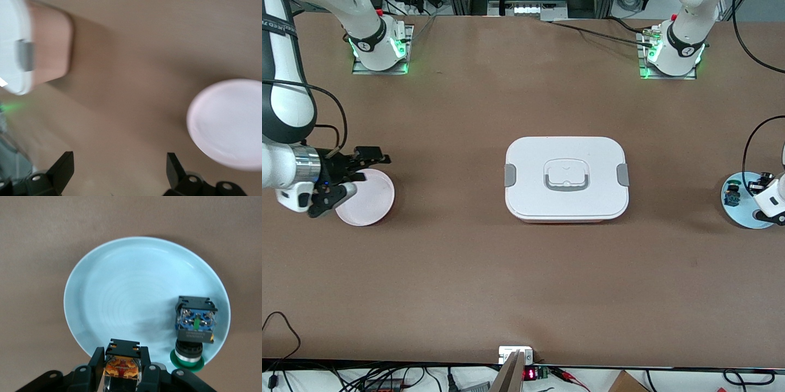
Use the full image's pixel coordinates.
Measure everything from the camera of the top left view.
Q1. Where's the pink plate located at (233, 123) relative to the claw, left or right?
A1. Right.

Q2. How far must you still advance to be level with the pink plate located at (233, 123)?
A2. 154 millimeters.

